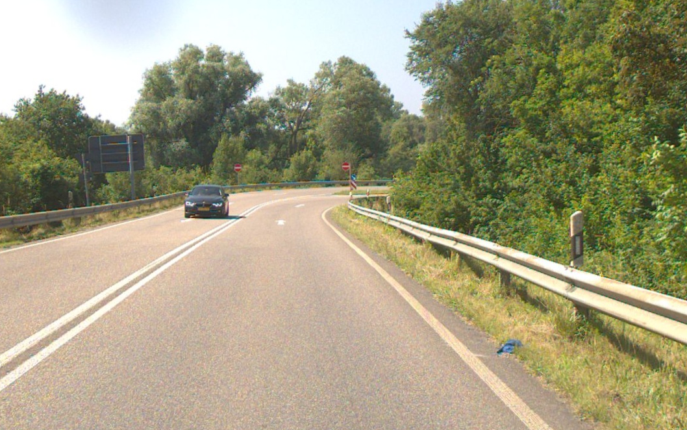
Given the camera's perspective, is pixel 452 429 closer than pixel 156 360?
Yes

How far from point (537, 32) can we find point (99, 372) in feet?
187

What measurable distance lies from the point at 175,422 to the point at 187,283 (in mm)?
9198

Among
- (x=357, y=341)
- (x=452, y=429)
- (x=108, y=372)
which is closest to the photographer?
(x=452, y=429)

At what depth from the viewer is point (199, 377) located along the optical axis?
844 centimetres

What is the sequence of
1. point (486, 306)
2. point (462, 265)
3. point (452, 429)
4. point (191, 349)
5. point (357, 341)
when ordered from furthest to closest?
point (462, 265)
point (486, 306)
point (357, 341)
point (191, 349)
point (452, 429)

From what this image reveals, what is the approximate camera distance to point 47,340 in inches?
397

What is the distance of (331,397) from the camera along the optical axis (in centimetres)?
768

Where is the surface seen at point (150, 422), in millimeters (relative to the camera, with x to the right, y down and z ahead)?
(-1237, 1270, 6736)

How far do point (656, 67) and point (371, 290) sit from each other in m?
11.3

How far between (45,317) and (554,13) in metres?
47.8

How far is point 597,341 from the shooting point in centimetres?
1044

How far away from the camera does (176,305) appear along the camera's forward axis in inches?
515

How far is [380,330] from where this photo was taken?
11279 mm

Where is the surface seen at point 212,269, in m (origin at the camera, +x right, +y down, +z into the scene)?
(-2.32, 0.92, 18.47)

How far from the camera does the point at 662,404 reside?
6.93 meters

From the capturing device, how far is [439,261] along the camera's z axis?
19036 millimetres

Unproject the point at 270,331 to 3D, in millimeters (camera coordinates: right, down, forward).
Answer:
(-769, 1166, 11039)

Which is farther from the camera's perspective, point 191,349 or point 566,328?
point 566,328

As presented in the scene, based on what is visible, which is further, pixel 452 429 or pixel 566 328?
pixel 566 328

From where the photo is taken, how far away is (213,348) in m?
9.82

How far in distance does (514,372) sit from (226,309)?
4896 millimetres

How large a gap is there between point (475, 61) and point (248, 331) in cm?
5869
